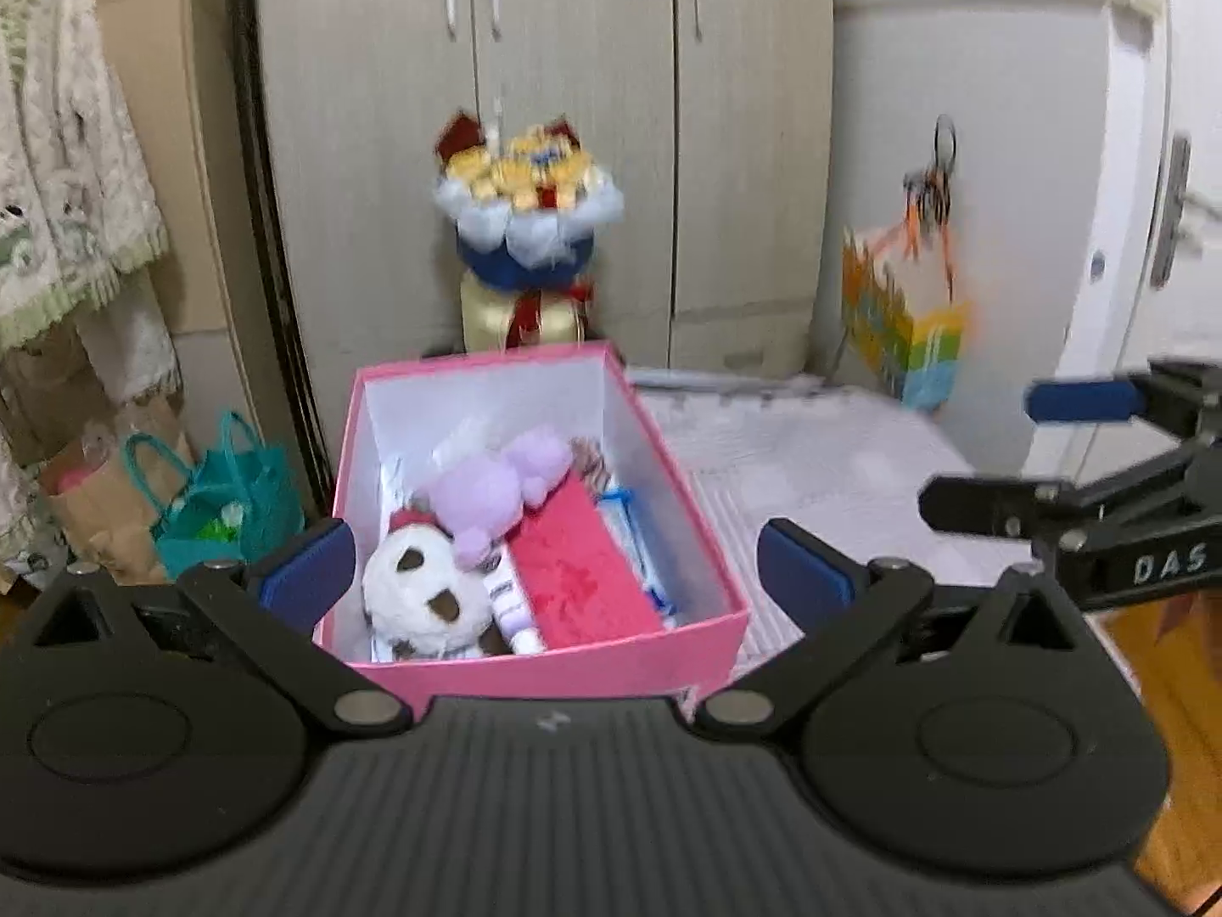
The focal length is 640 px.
**Question:** How far should the lilac plush toy at column 484, row 494 move left/right, up/down and forward/back, in the camera's frame, to reach where the pink box at column 427, row 413 is? No need to be exact.
**Answer:** left by 2 inches, up by 2 inches, forward by 4 inches

**Question:** From the camera's view, compared with the lilac plush toy, is the gift bag at column 238, row 509 right or left?
**Answer:** left

**Question:** On the screen, to get to the pink box at column 427, row 413, which vertical direction does the panda plush need to take?
**Answer:** up

